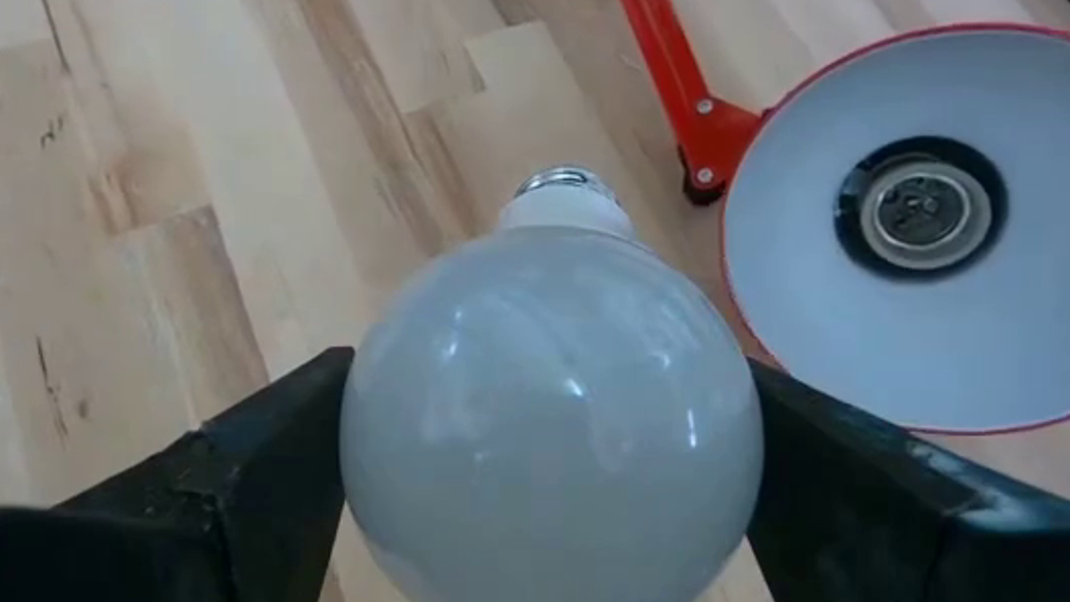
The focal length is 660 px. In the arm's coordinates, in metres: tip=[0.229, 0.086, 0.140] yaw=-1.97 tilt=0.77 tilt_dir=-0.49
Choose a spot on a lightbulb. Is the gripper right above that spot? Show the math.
Lightbulb: at (554, 430)
Where the gripper would land: (543, 382)
Gap right in the picture ≈ -0.004 m
Gap up in the picture ≈ -0.013 m
Picture right, in the arm's axes = (cos(yaw), sin(yaw)) = (cos(-1.97), sin(-1.97)) = (-0.389, -0.921)
Picture up, in the arm's axes = (-sin(yaw), cos(yaw)) = (0.921, -0.389)
Move = gap right × picture right + gap up × picture up = -0.004 × (-0.389, -0.921) + (-0.013) × (0.921, -0.389) = (-0.010, 0.009) m
Goal = tip + move = (0.229, 0.086) + (-0.010, 0.009) = (0.219, 0.095) m
Length of the move = √((-0.010)² + 0.009²) = 0.013 m
Lined up (within 0.02 m)? 0.013 < 0.02, so yes
